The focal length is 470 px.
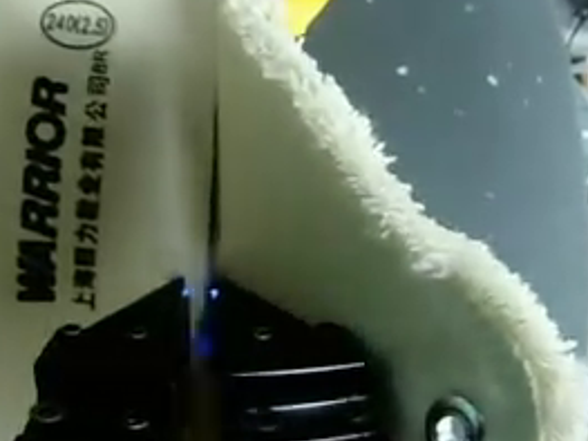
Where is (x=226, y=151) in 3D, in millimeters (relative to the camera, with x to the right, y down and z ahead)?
(-14, -14, 97)

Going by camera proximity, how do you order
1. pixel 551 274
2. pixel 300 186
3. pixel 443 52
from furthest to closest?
pixel 551 274 → pixel 443 52 → pixel 300 186

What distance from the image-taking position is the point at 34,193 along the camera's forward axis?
9.0cm

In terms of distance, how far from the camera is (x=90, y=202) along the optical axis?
0.312 feet

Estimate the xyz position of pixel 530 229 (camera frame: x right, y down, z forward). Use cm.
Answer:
(10.0, 0.8, 18.2)

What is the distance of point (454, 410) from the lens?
0.065 metres

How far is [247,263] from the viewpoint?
104mm

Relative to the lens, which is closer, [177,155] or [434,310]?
[434,310]

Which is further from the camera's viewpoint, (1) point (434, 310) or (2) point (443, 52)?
(2) point (443, 52)

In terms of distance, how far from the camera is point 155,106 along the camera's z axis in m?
0.098

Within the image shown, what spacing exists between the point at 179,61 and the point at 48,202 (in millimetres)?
43

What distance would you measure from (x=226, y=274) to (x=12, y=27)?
0.247 feet

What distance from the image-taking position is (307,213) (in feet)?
0.276

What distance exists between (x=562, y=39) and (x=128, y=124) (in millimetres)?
208

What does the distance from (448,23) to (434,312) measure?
0.133 m

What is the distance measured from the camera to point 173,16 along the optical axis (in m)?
0.096

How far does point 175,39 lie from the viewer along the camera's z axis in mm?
97

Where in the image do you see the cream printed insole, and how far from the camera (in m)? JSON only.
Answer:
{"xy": [30, 175], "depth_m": 0.089}
